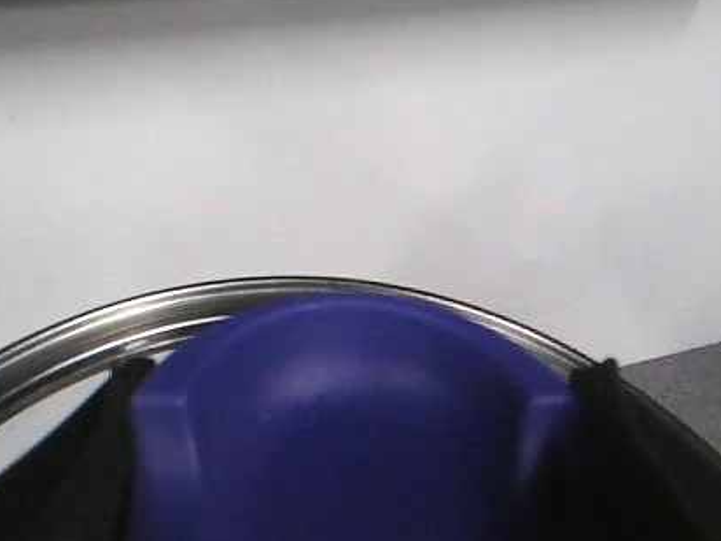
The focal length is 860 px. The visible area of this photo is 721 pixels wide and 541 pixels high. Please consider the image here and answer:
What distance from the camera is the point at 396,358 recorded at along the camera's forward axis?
0.118 m

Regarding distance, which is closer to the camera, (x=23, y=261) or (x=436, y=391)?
(x=436, y=391)

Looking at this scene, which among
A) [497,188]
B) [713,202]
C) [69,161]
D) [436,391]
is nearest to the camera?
[436,391]

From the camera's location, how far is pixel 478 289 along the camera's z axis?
506 millimetres

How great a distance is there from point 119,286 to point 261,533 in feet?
1.084

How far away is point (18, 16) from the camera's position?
1.119 feet

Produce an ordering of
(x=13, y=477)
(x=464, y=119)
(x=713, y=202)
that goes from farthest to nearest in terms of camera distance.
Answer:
(x=713, y=202) > (x=464, y=119) > (x=13, y=477)

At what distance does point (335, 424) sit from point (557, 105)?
14.74 inches

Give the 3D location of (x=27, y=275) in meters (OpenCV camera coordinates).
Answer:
(-0.153, 0.002, 0.401)

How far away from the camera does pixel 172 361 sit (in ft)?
0.362

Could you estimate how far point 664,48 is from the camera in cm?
46.1

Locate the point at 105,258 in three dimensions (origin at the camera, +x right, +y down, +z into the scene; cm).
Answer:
(-12.0, -0.6, 41.1)

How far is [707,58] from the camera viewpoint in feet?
1.560

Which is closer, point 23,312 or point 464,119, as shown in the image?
point 23,312

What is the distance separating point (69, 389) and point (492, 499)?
52mm

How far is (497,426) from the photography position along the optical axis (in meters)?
0.111

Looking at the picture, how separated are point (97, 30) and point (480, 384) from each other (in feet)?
0.966

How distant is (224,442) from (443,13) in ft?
1.100

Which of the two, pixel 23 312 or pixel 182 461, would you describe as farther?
pixel 23 312

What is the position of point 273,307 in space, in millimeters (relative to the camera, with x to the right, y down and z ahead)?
(-12, 5, 116)

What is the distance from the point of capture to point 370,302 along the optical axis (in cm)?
11.9

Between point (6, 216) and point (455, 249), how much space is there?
0.233 m

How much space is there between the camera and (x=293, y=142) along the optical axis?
16.26 inches
